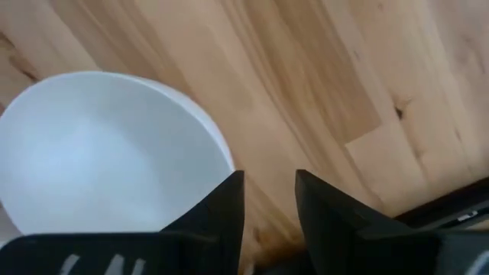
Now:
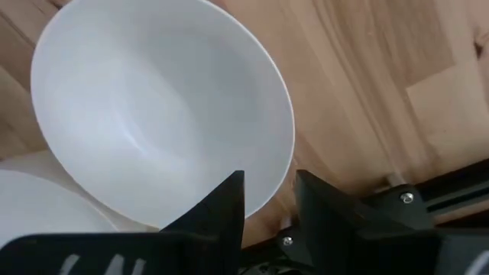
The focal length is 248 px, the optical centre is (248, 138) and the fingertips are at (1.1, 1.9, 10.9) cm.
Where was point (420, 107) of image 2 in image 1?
[360, 160]
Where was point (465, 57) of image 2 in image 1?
[389, 118]
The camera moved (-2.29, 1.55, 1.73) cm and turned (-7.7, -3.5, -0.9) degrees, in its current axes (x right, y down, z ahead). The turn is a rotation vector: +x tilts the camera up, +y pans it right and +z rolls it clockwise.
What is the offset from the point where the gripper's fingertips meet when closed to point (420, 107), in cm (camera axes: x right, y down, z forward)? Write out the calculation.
In image 1: (360, 160)
Lens distortion: small
With the camera's turn undone = (360, 160) rotated by (7.7, 3.5, 0.9) degrees = (378, 129)
Disparity in x = 378 - 420 = -42 px
Pixels from centre = 378 - 248 = 130 px
Depth = (focal length · move right - pixels from centre · move ahead) / disparity = (248 · (-2.29) - 130 · 1.73) / (-42) = (-567.92 - 224.9) / (-42) = -792.82 / (-42) = 18.9 cm
Right of the camera = (x - centre x) · depth / focal length = (420 - 248) · 18.9 / 248 = 13.1 cm
Down from the camera = (y - centre y) · depth / focal length = (107 - 138) · 18.9 / 248 = -2.4 cm
From the fingertips = (right, down, depth) - fingertips = (13.1, -2.4, 18.9) - (1.1, 1.9, 10.9) = (12.0, -4.3, 8.0) cm
Between the fingers? no
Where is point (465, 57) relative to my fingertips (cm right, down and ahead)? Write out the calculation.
In image 1: (389, 118)
Lens distortion: small
With the camera's turn undone = (389, 118) rotated by (7.7, 3.5, 0.9) degrees = (414, 85)
Disparity in x = 414 - 465 = -51 px
Pixels from centre = 414 - 248 = 166 px
Depth = (focal length · move right - pixels from centre · move ahead) / disparity = (248 · (-2.29) - 166 · 1.73) / (-51) = (-567.92 - 287.18) / (-51) = -855.1 / (-51) = 16.8 cm
Right of the camera ≈ 14.9 cm
Down from the camera ≈ -5.5 cm
From the fingertips = (right, down, depth) - fingertips = (14.9, -5.5, 16.8) - (1.1, 1.9, 10.9) = (13.8, -7.4, 5.9) cm
Between the fingers? no
